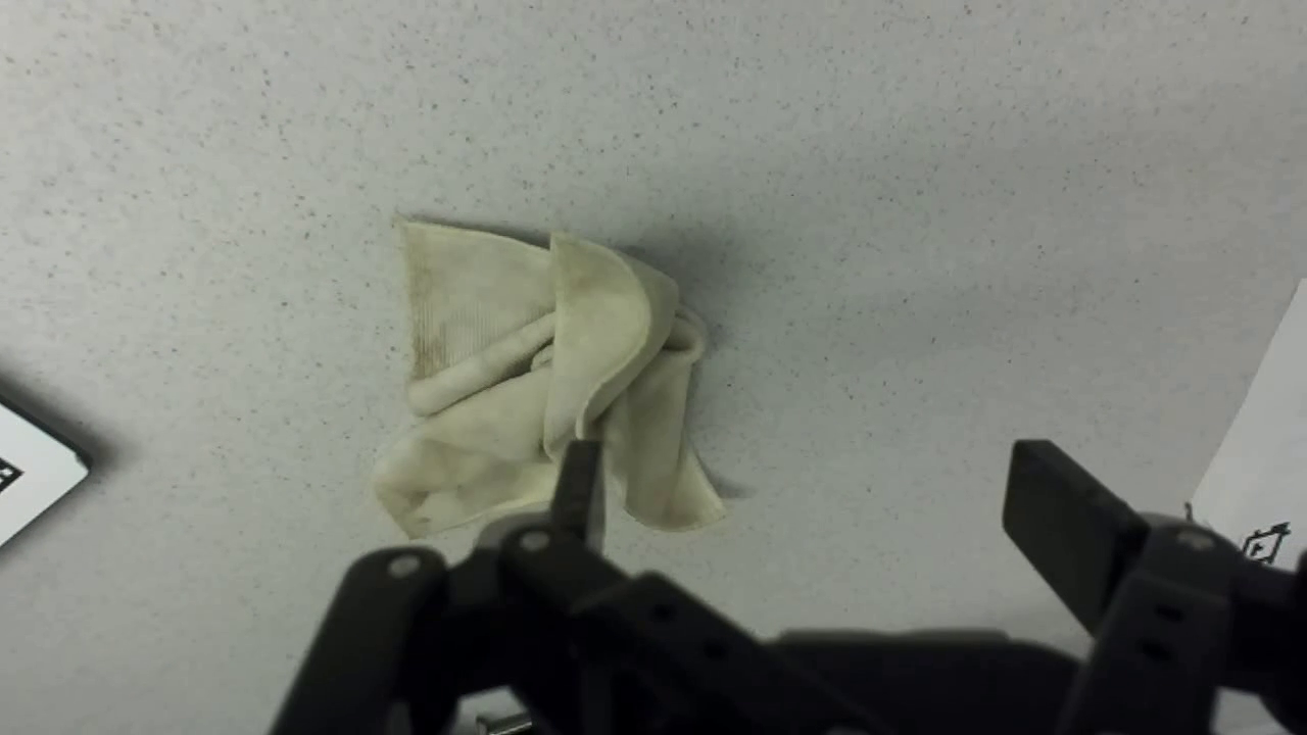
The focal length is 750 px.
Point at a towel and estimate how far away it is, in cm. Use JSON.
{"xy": [560, 340], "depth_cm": 36.7}
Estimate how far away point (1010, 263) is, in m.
0.412
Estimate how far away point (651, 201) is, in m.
0.357
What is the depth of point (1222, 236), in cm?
42.8
